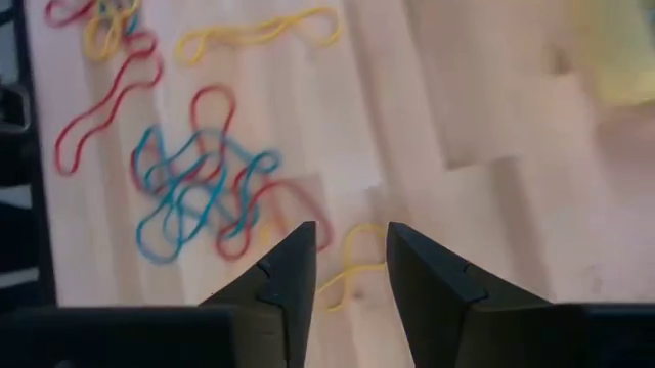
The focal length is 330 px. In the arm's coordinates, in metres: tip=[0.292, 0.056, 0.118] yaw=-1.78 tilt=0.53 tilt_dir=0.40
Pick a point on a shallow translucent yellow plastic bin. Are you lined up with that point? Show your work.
Shallow translucent yellow plastic bin: pixel (615, 27)
Where the gripper would land: (400, 221)
Gap right in the picture ~ 0.131 m
Gap up in the picture ~ 0.121 m
Picture right, in the arm's axes = (cos(yaw), sin(yaw)) = (cos(-1.78), sin(-1.78)) = (-0.208, -0.978)
Picture up, in the arm's axes = (-sin(yaw), cos(yaw)) = (0.978, -0.208)
Move = gap right * picture right + gap up * picture up = 0.131 * (-0.208, -0.978) + 0.121 * (0.978, -0.208) = (0.091, -0.153) m
Goal = tip + move = (0.292, 0.056) + (0.091, -0.153) = (0.383, -0.097) m
Distance to move = sqrt(0.091**2 + (-0.153)**2) = 0.178 m
Lined up (within 0.02 m)? 0.178 >= 0.02, so no
